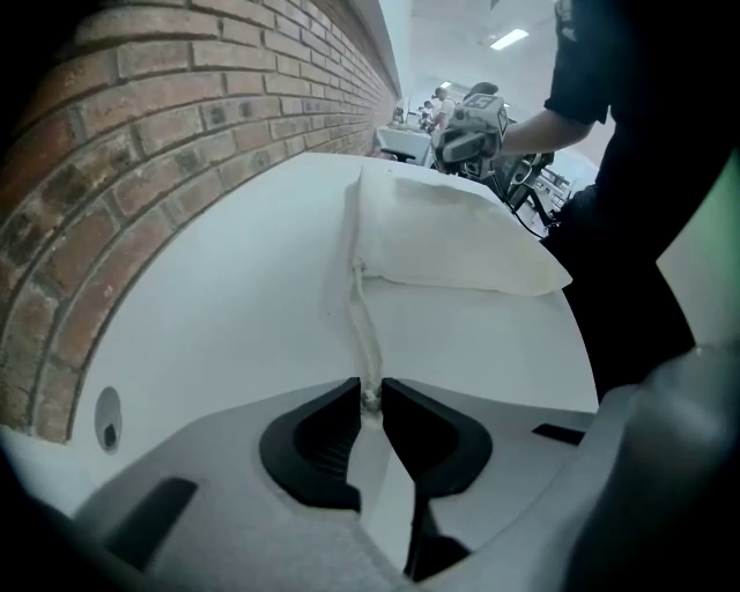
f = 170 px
[request] Give me the depth of the drawstring at column 362, row 330. Measure in cm. Answer in JSON.
[reply] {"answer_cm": 13.5}
[request] Which of the point at column 413, row 169 and the point at column 354, row 214 is at the greater distance from the camera? Answer in JSON.
[reply] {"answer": "point at column 413, row 169"}
[request] Which is farther away in this picture, the point at column 289, row 234 or the point at column 303, row 209? Answer in JSON.
[reply] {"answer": "point at column 303, row 209"}
[request] how about the point at column 260, row 208, is it farther than 10cm from the camera
Answer in JSON.
[reply] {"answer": true}
[request] Depth reading at the point at column 442, row 392, in cm? Answer in JSON.
[reply] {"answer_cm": 12.0}
